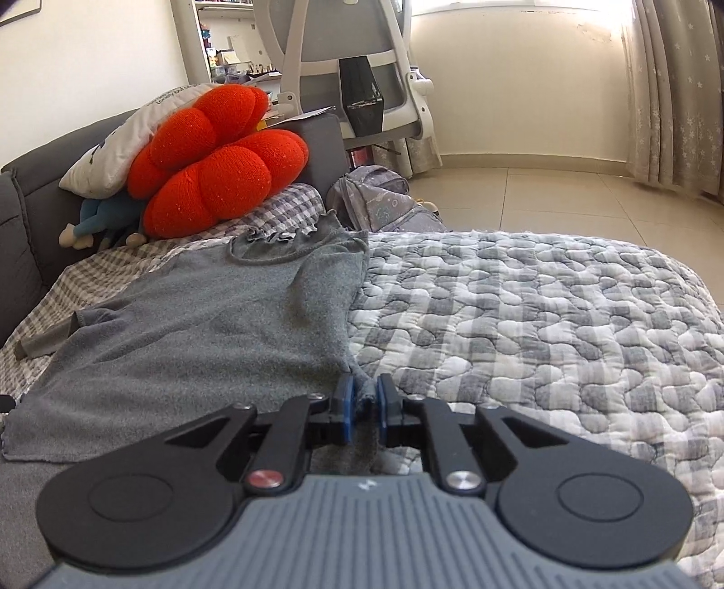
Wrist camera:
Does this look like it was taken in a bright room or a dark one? A bright room
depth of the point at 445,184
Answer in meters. 1.730 metres.
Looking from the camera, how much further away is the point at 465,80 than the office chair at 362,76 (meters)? 0.811 metres.
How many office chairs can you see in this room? One
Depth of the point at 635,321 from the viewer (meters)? 0.159 metres.
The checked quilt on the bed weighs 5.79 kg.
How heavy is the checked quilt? 5.79 kg
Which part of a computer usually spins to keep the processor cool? The fan
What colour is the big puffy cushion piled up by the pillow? Bright red-orange
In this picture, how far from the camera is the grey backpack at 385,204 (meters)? 0.746 metres.
